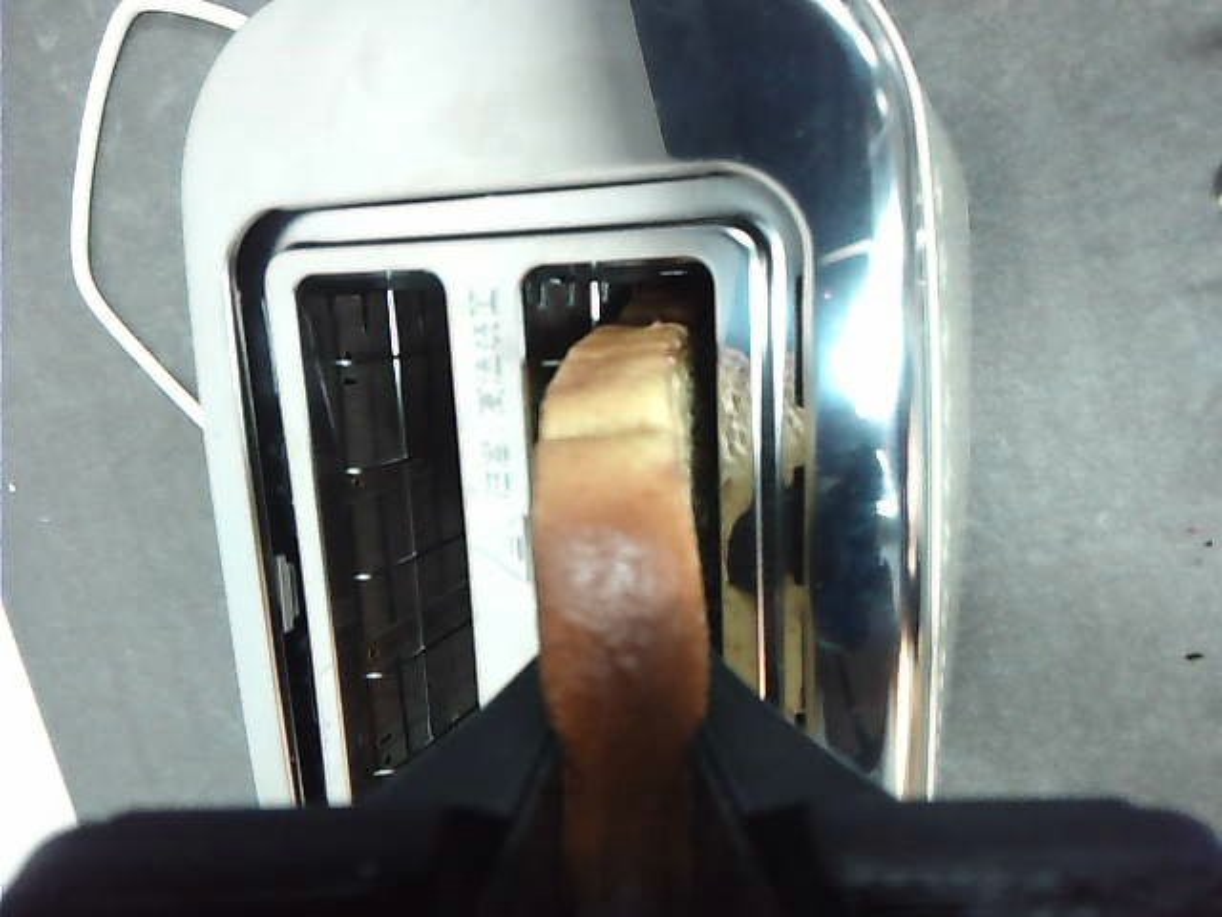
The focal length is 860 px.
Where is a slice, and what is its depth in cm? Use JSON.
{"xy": [615, 572], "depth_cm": 8.5}
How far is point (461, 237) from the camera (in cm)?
15.8
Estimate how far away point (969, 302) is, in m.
0.290
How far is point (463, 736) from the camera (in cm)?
9.2
